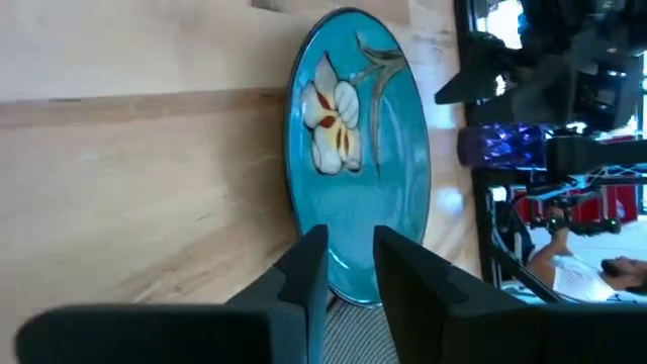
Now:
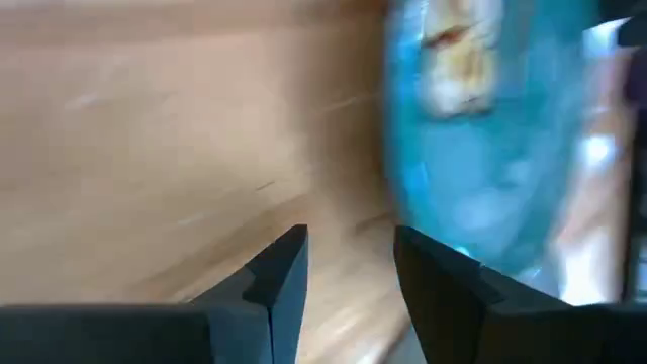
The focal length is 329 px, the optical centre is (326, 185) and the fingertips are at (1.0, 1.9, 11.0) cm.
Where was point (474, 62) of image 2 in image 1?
[342, 138]
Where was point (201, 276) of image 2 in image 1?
[159, 280]
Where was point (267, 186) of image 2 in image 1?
[204, 218]
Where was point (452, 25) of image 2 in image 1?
[324, 116]
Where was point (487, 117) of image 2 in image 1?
[358, 174]
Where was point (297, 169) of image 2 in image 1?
[225, 207]
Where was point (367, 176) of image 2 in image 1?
[278, 210]
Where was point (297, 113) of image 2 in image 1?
[225, 169]
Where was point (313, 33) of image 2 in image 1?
[238, 116]
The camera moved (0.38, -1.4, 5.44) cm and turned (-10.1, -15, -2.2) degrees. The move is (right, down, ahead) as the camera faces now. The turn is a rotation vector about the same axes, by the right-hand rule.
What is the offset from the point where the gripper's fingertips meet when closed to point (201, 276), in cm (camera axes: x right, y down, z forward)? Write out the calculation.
In image 1: (159, 280)
Lens distortion: small
With the camera's turn undone = (159, 280) rotated by (10.1, 15, 2.2) degrees = (258, 210)
Shift in y = 210 - 276 = -66 px
Pixels from centre = 210 - 185 = 25 px
Depth = (focal length * move down - pixels from centre * move ahead) / shift = (329 * (-1.4) - 25 * 5.44) / (-66) = (-460.6 - 136) / (-66) = -596.6 / (-66) = 9.0 cm
Right of the camera = (x - centre x) * depth / focal length = (201 - 326) * 9.0 / 329 = -3.4 cm
Down from the camera = (y - centre y) * depth / focal length = (276 - 185) * 9.0 / 329 = 2.5 cm
Offset = (right, down, depth) - fingertips = (-3.4, 2.5, 9.0) - (1.0, 1.9, 11.0) = (-4.4, 0.6, -2.0) cm
Would the fingertips close on that exact spot? maybe
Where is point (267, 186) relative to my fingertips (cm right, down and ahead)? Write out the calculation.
In image 1: (204, 218)
Lens distortion: small
With the camera's turn undone = (204, 218) rotated by (10.1, 15, 2.2) degrees = (295, 156)
Shift in y = 156 - 186 = -30 px
Pixels from centre = 156 - 185 = -29 px
Depth = (focal length * move down - pixels from centre * move ahead) / shift = (329 * (-1.4) - (-29) * 5.44) / (-30) = (-460.6 - (-157.76)) / (-30) = -302.84 / (-30) = 10.1 cm
Right of the camera = (x - centre x) * depth / focal length = (267 - 326) * 10.1 / 329 = -1.8 cm
Down from the camera = (y - centre y) * depth / focal length = (186 - 185) * 10.1 / 329 = 0.0 cm
Offset = (right, down, depth) - fingertips = (-1.8, 0.0, 10.1) - (1.0, 1.9, 11.0) = (-2.8, -1.9, -0.9) cm
Would the fingertips close on that exact spot? no
